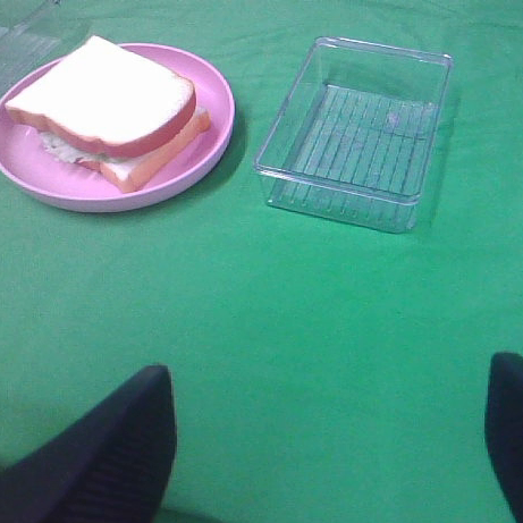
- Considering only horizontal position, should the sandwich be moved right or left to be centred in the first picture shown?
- Right.
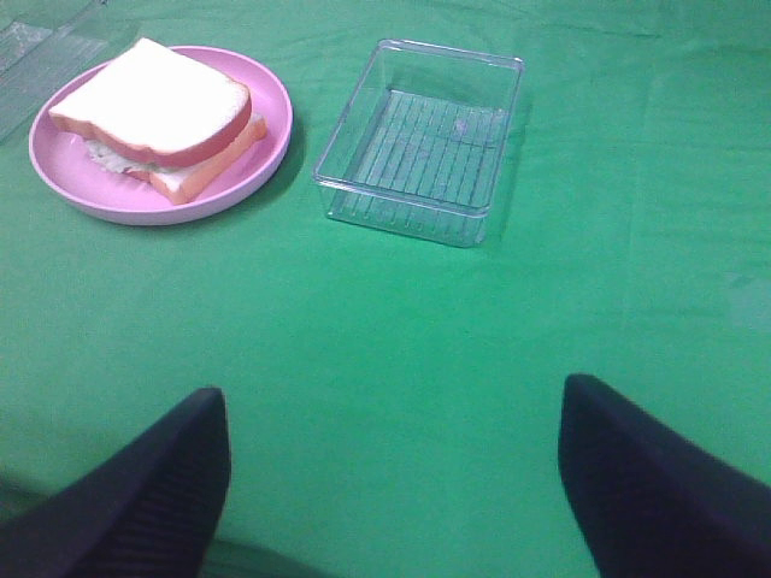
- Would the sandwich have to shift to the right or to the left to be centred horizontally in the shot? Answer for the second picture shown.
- Right.
